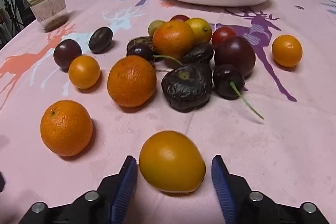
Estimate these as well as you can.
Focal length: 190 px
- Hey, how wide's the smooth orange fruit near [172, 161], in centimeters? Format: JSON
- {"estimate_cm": 4}
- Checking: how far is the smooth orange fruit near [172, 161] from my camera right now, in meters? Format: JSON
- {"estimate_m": 0.10}
